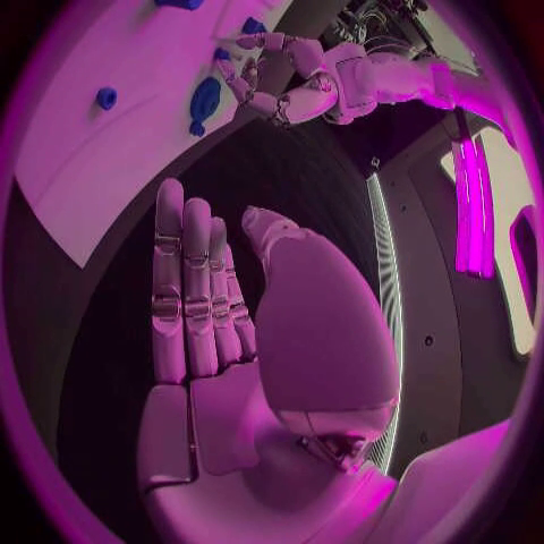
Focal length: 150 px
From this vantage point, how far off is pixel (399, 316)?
50in
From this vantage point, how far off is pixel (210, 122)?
9in
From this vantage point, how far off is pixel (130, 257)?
8in
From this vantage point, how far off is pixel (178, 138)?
7in
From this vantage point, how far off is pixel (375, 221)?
78in
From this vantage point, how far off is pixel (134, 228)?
8in
